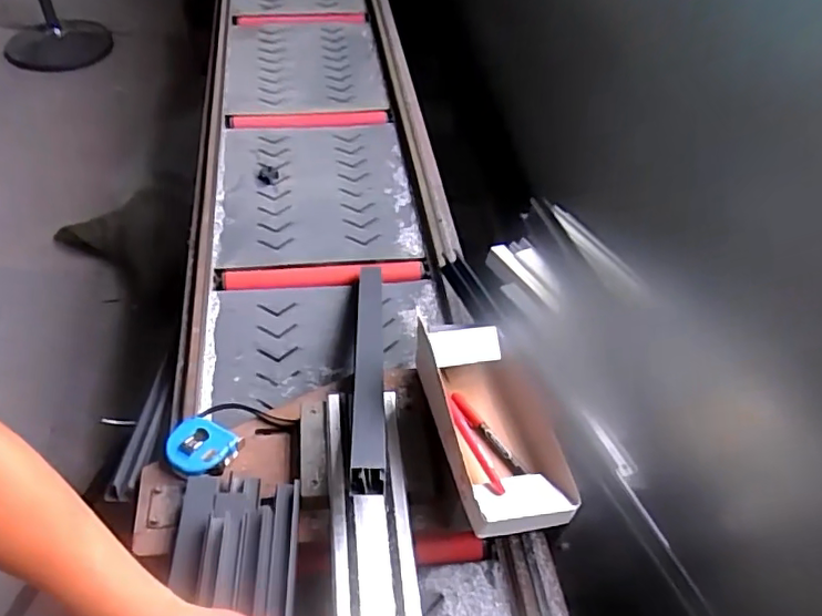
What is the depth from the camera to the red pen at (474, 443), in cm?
61.1
